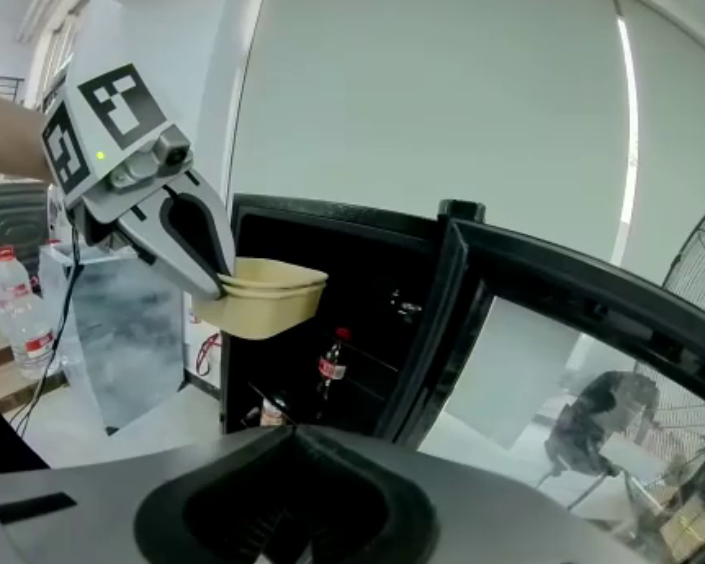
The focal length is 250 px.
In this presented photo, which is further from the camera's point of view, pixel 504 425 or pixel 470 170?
pixel 470 170

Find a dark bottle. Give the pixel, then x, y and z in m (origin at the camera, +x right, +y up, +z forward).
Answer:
(329, 363), at (-0.042, -0.164, 0.479)

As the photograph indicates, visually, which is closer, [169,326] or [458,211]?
[458,211]

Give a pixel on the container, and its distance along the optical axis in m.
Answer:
[269, 296], 0.200 m

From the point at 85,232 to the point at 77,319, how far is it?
86.6 centimetres

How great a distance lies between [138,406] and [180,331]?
0.456 m

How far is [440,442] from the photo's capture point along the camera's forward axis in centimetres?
20.5

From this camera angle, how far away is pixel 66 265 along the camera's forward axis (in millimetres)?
516

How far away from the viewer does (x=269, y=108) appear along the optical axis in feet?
3.463

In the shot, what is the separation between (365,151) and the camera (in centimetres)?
102.7

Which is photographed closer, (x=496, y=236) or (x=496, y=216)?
(x=496, y=236)

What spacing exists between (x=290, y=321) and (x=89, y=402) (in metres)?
1.314

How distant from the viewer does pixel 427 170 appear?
39.39 inches

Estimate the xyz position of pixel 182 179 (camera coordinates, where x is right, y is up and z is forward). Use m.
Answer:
(-0.142, 0.095, 0.176)

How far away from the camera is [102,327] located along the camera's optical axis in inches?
24.88

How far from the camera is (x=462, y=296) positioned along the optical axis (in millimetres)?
176

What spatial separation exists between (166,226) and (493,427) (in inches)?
12.41

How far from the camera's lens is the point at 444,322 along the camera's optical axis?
0.181 metres

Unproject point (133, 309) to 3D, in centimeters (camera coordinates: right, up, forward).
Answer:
(-90.4, -9.9, 77.3)
